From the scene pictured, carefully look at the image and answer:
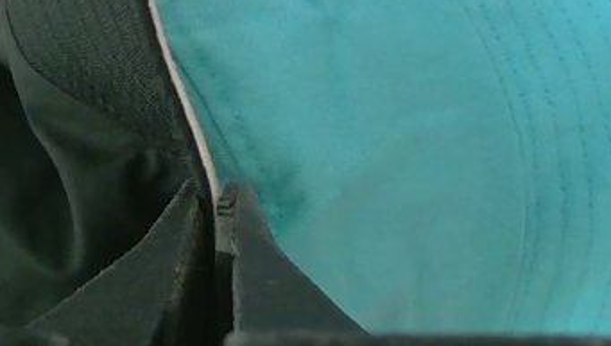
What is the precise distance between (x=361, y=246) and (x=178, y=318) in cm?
9.4

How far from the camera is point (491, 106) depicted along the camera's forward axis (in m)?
0.190

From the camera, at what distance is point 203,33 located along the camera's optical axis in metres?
0.174

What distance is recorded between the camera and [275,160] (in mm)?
167

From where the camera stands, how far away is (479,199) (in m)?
0.189

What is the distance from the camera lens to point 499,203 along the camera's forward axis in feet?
0.629

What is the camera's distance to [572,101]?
0.634 ft

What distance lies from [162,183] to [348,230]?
0.043m

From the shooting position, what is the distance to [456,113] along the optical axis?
0.186 metres

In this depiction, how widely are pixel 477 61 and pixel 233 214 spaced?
9.1 centimetres

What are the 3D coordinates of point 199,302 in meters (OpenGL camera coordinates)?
(-0.012, -0.015, -0.089)

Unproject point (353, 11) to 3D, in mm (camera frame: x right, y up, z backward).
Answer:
(11, 39, -183)

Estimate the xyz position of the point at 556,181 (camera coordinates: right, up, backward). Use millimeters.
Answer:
(61, -2, -196)

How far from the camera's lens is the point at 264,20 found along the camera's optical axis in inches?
6.99

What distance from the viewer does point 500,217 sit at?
7.57 inches

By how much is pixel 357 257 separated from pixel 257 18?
0.059 m

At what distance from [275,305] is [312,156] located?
8.6 centimetres
